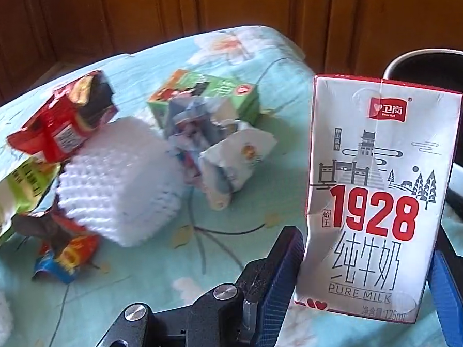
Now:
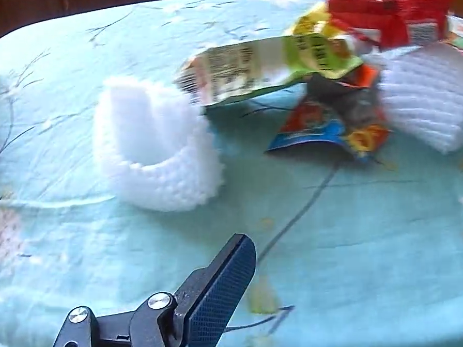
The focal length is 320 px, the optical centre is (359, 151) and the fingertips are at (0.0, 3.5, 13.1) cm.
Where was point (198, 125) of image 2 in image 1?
out of view
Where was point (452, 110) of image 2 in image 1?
[105, 204]
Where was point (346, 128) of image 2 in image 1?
[56, 249]
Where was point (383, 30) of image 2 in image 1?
[44, 149]
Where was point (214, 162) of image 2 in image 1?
out of view
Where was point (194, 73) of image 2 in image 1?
out of view
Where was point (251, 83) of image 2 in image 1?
[1, 228]
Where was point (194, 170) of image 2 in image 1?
out of view
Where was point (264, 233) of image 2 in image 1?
out of view
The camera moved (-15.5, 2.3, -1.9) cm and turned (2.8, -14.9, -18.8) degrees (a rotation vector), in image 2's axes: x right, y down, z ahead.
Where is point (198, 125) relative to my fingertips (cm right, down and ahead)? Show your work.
Same point in image 1: out of view, so can't triangulate
Estimated depth ≈ 13.8 cm
Right of the camera ≈ -7.7 cm
Down from the camera ≈ -1.3 cm
Offset = (right, down, depth) - fingertips = (-7.7, -1.3, 13.8) - (0.0, 3.5, 13.1) = (-7.7, -4.8, 0.7) cm
Between the fingers? no
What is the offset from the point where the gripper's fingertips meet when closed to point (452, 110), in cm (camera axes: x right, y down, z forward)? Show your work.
Same point in image 1: (105, 204)
Lens distortion: too large to triangulate
Estimated depth ≈ 17.3 cm
Right of the camera ≈ 5.2 cm
Down from the camera ≈ -2.3 cm
Offset = (right, down, depth) - fingertips = (5.2, -2.3, 17.3) - (0.0, 3.5, 13.1) = (5.2, -5.8, 4.2) cm
Between the fingers? no
